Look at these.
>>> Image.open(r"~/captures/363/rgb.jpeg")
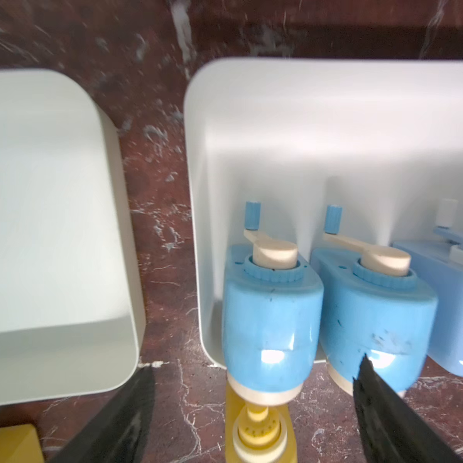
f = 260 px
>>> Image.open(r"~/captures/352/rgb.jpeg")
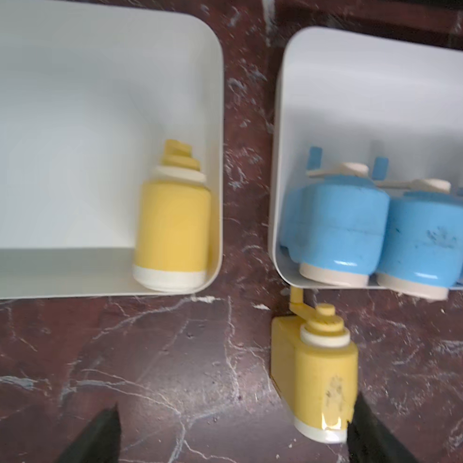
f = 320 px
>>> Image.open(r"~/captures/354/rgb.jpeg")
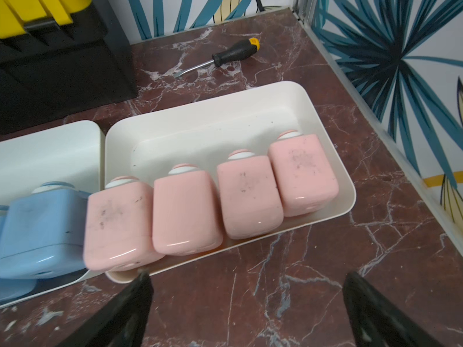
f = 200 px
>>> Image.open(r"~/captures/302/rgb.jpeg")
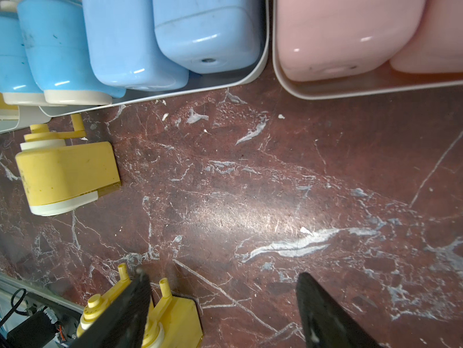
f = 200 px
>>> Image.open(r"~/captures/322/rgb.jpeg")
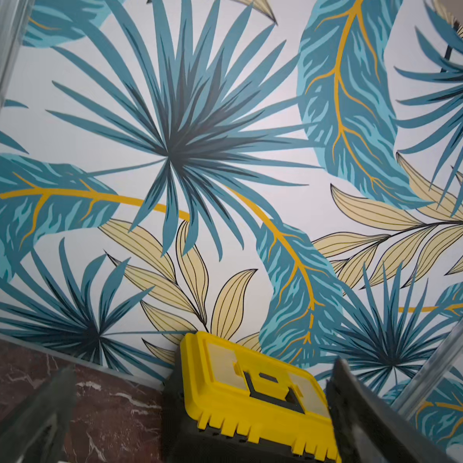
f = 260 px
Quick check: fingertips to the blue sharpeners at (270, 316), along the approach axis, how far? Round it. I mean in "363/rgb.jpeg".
Approximately 3 cm.
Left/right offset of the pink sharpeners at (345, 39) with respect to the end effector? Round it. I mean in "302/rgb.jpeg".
Best guess: 5 cm right.
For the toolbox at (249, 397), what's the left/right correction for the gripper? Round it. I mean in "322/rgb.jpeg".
I'd say 9 cm right.
